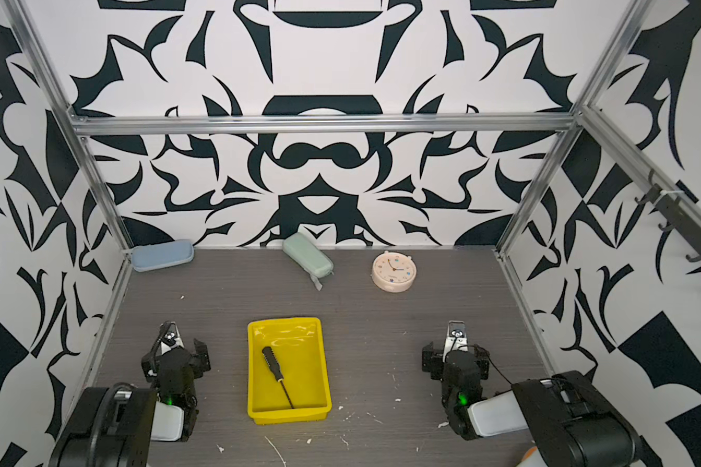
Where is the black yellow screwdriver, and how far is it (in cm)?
(270, 359), 96.2 cm
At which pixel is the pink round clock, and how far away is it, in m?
(392, 272), 1.143 m
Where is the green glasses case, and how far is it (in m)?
(318, 266), 1.154 m
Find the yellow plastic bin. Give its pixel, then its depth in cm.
(296, 345), 103.1 cm
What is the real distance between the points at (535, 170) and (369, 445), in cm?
84.9
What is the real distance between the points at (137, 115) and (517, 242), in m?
1.134
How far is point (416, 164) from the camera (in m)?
1.059
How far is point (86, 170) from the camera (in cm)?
102.5
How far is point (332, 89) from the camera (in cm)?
91.4
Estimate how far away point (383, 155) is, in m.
1.041
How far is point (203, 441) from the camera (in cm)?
86.8
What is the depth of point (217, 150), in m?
1.027
